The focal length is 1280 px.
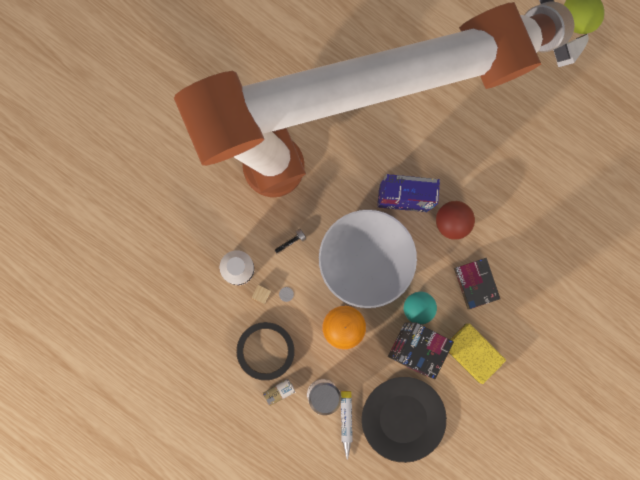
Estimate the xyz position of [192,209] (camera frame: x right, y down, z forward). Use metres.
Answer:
(-0.220, -0.053, 2.217)

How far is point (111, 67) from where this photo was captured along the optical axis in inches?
87.74

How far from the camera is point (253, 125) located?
1.513 meters

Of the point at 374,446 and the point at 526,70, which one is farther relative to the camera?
the point at 374,446

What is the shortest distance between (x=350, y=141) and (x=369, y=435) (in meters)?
0.507

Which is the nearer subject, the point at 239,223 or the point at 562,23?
the point at 562,23

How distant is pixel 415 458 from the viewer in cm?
218.5

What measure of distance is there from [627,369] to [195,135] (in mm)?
1041

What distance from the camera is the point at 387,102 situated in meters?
2.238

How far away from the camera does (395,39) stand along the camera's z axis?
224.6cm

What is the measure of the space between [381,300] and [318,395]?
0.212m

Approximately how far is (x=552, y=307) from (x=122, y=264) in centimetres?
74.6

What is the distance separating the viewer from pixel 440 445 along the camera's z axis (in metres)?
2.203

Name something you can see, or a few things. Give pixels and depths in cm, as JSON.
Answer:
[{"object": "battery", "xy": [279, 392], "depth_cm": 217.5}, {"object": "ball", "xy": [420, 307], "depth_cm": 216.1}]

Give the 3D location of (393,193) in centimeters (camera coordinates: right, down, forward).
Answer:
(11.8, -7.5, 206.3)

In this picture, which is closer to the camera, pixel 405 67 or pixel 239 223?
pixel 405 67

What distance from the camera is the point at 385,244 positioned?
2216mm

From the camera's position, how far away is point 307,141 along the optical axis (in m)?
2.230
